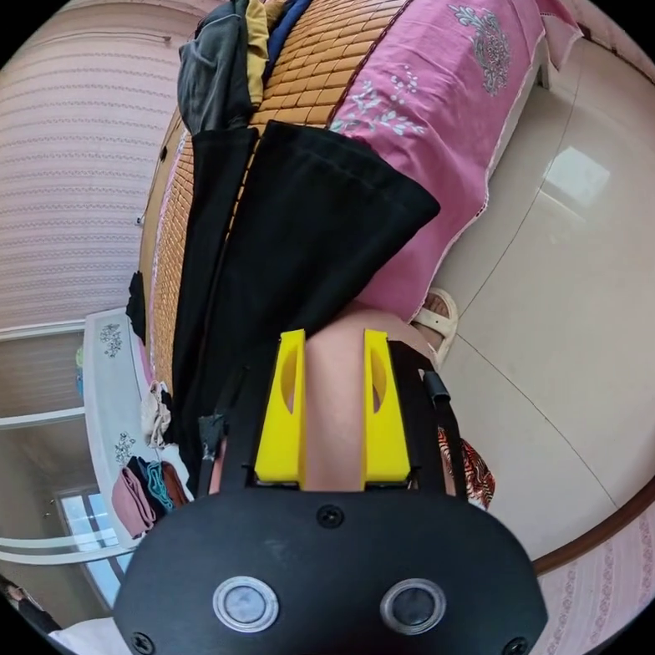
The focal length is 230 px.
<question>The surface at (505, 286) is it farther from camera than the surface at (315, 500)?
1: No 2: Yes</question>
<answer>2</answer>
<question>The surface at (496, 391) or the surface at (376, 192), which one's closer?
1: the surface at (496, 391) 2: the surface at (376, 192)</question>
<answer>2</answer>
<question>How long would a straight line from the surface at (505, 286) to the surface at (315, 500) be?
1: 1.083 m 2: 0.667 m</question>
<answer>2</answer>
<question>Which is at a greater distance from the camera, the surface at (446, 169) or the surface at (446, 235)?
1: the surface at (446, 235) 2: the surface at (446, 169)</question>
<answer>1</answer>
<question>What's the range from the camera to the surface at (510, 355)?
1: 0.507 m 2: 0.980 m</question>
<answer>1</answer>
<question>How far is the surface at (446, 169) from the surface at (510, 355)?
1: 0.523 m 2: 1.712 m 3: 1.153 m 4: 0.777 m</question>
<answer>1</answer>
